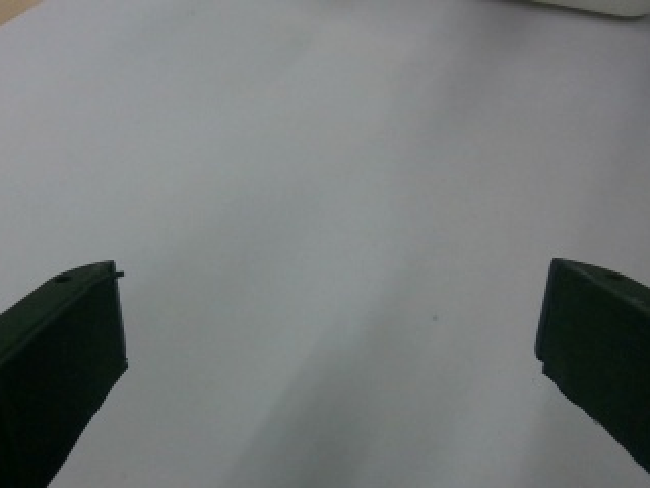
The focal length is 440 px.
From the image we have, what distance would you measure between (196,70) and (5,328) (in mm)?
238

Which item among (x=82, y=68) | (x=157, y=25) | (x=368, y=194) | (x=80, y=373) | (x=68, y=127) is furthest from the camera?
(x=157, y=25)

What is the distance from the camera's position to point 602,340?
82mm

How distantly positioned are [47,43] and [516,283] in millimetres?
324

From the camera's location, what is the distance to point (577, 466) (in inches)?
5.56

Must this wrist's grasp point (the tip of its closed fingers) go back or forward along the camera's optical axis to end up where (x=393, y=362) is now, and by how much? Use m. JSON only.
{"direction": "forward", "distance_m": 0.046}

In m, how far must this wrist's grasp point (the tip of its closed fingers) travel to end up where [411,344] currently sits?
0.065

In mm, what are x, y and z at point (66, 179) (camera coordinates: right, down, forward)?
(-132, -33, 215)

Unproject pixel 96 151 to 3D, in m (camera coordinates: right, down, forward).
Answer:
(-0.122, -0.049, 0.227)

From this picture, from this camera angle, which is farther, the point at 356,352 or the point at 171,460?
the point at 356,352

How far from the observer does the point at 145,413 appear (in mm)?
150

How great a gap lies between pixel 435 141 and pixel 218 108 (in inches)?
4.69

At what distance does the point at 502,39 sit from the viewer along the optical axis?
27.1 cm

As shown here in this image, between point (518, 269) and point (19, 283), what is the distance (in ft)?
0.686

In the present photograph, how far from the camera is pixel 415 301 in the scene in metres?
0.174

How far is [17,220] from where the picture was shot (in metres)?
0.200

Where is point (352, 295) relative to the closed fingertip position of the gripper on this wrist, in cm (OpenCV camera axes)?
(0.9, 1.3, 6.2)

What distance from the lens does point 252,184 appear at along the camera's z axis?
0.691 feet

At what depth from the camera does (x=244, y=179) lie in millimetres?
213

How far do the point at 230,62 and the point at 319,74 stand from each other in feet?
0.190

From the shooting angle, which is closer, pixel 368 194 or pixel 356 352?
pixel 356 352

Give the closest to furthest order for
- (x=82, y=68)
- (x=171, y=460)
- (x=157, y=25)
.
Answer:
(x=171, y=460)
(x=82, y=68)
(x=157, y=25)

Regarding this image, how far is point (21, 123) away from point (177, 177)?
0.366 ft

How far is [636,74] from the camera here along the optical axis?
24.7 cm

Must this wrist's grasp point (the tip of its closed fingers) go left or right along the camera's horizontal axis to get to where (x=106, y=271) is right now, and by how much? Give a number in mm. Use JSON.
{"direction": "left", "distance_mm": 44}

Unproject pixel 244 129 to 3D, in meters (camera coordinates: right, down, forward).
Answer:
(-0.043, -0.061, 0.234)

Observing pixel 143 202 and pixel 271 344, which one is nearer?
pixel 271 344
